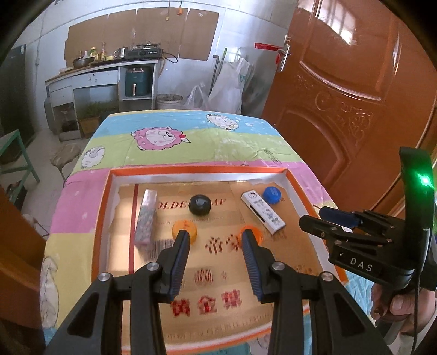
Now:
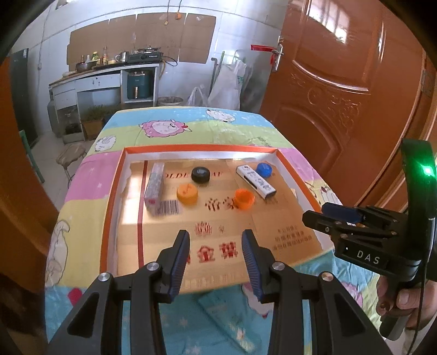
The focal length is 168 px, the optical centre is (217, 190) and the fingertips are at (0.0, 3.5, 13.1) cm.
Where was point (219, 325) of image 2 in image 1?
out of view
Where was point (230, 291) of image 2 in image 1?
[232, 347]
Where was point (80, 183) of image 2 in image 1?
[65, 211]
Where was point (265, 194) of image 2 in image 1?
[273, 230]
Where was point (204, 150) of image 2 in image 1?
[204, 172]
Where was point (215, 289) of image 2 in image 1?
[216, 346]
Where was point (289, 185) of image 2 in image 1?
[298, 212]
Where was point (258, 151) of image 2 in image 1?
[266, 172]
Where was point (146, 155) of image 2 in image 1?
[136, 178]
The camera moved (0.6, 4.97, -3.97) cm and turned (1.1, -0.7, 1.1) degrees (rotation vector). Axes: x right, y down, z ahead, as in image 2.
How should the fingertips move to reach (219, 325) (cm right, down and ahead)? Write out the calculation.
Match in image 1: out of view, so can't triangulate
Depth ≈ 12.9 cm
Right of the camera ≈ 0.2 cm
Down from the camera ≈ 13.6 cm
Offset = (right, down, depth) − fingertips = (0.2, 13.6, 12.9) − (0.0, 3.5, 13.1) = (0.2, 10.1, -0.2) cm
Between the fingers? no
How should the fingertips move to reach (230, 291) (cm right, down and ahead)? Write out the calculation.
Match in image 1: (232, 347)
Lens distortion: too large to triangulate
Depth ≈ 15.7 cm
Right of the camera ≈ 1.4 cm
Down from the camera ≈ 10.8 cm
Offset = (right, down, depth) − fingertips = (1.4, 10.8, 15.7) − (0.0, 3.5, 13.1) = (1.4, 7.3, 2.6) cm
Between the fingers? no
